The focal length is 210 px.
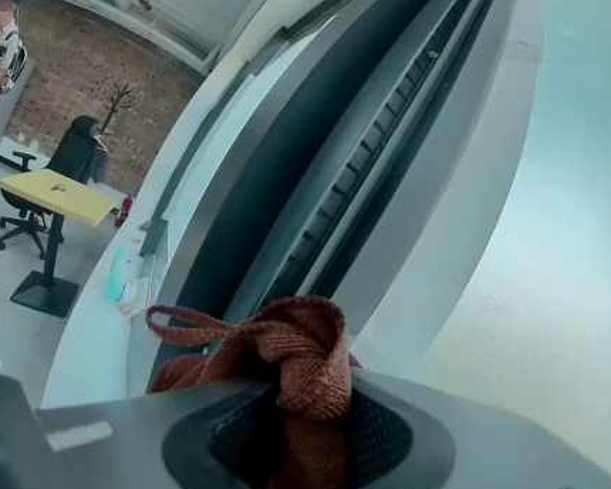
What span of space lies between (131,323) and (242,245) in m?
1.18

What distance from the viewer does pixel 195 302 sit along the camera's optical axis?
0.13 m

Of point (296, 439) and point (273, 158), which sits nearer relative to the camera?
point (296, 439)

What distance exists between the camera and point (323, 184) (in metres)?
0.11

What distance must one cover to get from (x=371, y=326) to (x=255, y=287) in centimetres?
9.2

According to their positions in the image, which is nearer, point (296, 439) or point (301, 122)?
point (296, 439)

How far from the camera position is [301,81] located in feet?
0.38

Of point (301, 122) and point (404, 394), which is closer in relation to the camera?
point (404, 394)

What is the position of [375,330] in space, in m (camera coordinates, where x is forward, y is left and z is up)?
(0.146, -0.052, -0.063)

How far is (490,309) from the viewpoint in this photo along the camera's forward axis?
0.328ft

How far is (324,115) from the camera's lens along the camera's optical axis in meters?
0.12

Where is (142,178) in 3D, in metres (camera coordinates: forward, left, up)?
(2.907, 2.564, 1.087)

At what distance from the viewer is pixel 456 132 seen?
13.3 centimetres

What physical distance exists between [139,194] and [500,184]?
2900 millimetres

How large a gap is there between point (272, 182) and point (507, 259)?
0.500 ft

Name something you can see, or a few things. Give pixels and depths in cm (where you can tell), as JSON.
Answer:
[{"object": "yellow desk", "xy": [64, 196]}, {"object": "cloth", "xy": [292, 363], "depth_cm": 8.0}]

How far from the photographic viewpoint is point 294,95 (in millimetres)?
117

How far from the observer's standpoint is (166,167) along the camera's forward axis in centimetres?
216.4
